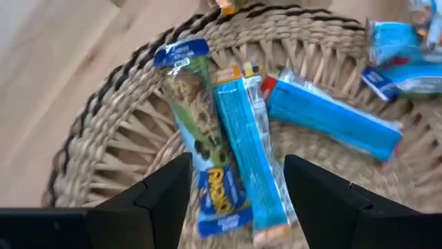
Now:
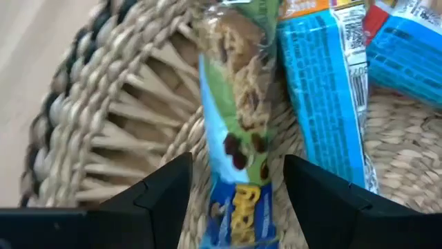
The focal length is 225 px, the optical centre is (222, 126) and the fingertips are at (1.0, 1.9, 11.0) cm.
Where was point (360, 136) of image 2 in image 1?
[266, 151]
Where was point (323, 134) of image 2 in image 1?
[245, 152]
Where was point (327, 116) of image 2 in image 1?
[245, 140]
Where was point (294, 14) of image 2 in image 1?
[222, 81]
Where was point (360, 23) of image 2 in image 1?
[258, 86]
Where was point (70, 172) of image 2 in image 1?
[79, 189]
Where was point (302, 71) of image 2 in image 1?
[228, 114]
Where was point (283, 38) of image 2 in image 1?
[216, 95]
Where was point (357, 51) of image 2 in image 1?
[258, 101]
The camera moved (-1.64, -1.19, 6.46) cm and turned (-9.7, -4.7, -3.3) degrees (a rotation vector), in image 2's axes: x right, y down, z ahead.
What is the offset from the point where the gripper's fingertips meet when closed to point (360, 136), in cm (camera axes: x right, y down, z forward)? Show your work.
In image 1: (266, 151)
Lens distortion: small
Corrected for the turn = (266, 151) rotated by (9.7, 4.7, 3.3) degrees = (285, 116)
Parallax in x = 285 − 360 = -75 px
Pixels from centre = 285 − 222 = 63 px
Depth = (focal length × move right − pixels from centre × move ahead) ÷ parallax = (225 × (-1.64) − 63 × 6.46) ÷ (-75) = (-369 − 406.98) ÷ (-75) = -775.98 ÷ (-75) = 10.3 cm
Right of the camera = (x − centre x) × depth ÷ focal length = (360 − 222) × 10.3 ÷ 225 = 6.3 cm
Down from the camera = (y − centre y) × depth ÷ focal length = (136 − 126) × 10.3 ÷ 225 = 0.5 cm
Offset = (right, down, depth) − fingertips = (6.3, 0.5, 10.3) − (1.0, 1.9, 11.0) = (5.3, -1.4, -0.7) cm
Would closing now pinch that exact spot? no
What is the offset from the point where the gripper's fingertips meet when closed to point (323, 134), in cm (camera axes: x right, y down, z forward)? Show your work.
In image 1: (245, 152)
Lens distortion: small
Corrected for the turn = (245, 152) rotated by (9.7, 4.7, 3.3) degrees = (263, 116)
Parallax in x = 263 − 323 = -60 px
Pixels from centre = 263 − 222 = 41 px
Depth = (focal length × move right − pixels from centre × move ahead) ÷ parallax = (225 × (-1.64) − 41 × 6.46) ÷ (-60) = (-369 − 264.86) ÷ (-60) = -633.86 ÷ (-60) = 10.6 cm
Right of the camera = (x − centre x) × depth ÷ focal length = (323 − 222) × 10.6 ÷ 225 = 4.8 cm
Down from the camera = (y − centre y) × depth ÷ focal length = (134 − 126) × 10.6 ÷ 225 = 0.4 cm
Offset = (right, down, depth) − fingertips = (4.8, 0.4, 10.6) − (1.0, 1.9, 11.0) = (3.8, -1.5, -0.4) cm
Would closing now pinch that exact spot? maybe
